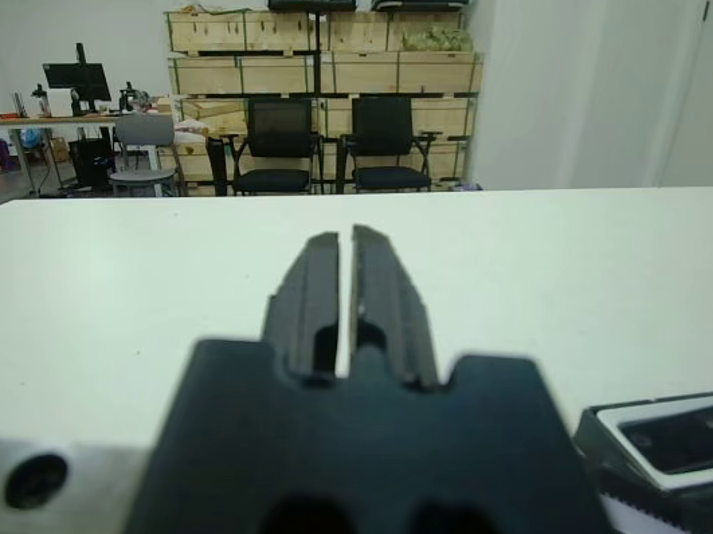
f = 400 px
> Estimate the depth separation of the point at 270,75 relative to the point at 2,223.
Approximately 7.7 feet.
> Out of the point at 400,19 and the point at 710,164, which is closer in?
The point at 710,164.
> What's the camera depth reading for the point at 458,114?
Approximately 9.7 feet.
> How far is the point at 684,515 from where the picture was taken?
Approximately 0.5 feet.
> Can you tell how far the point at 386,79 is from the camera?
Approximately 9.6 feet.
